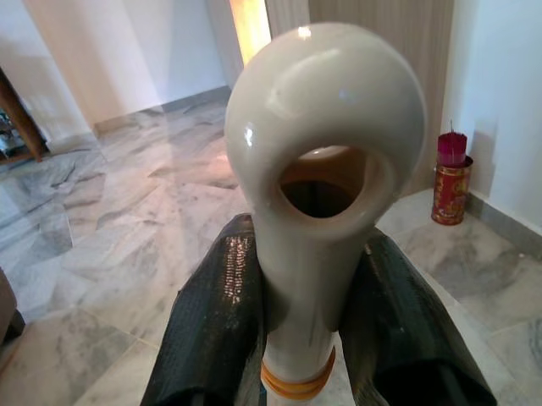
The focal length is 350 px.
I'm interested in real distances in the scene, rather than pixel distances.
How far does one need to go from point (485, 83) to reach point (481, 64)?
0.169 feet

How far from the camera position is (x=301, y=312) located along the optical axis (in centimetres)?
7.2

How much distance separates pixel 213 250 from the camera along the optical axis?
3.05 inches

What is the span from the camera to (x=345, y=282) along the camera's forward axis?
0.071m

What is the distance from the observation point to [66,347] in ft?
3.331

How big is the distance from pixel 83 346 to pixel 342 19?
1.159m

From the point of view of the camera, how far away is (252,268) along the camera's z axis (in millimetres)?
66

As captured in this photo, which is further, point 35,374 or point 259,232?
point 35,374

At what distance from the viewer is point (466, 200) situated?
1.142 meters

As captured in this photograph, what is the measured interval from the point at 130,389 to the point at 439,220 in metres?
1.029

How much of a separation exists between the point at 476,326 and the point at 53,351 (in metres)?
1.167

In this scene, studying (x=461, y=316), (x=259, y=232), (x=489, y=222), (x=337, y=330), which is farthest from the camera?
(x=489, y=222)

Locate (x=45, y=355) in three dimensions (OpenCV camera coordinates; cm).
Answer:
(-66.9, 45.5, 100.3)

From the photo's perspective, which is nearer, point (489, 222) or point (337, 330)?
point (337, 330)

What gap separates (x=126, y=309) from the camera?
1.091m

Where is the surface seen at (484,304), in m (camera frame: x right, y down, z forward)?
(0.542, 0.271, 0.888)

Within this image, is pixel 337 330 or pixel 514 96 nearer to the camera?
pixel 337 330

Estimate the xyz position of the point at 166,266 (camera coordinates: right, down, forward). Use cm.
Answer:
(-38.4, 23.7, 122.1)

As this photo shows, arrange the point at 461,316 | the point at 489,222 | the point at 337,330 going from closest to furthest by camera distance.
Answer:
the point at 337,330 < the point at 461,316 < the point at 489,222

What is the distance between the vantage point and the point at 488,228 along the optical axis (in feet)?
3.543

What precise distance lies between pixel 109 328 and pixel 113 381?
0.607 ft

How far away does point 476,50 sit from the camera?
0.944 m

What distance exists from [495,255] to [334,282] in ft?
3.696
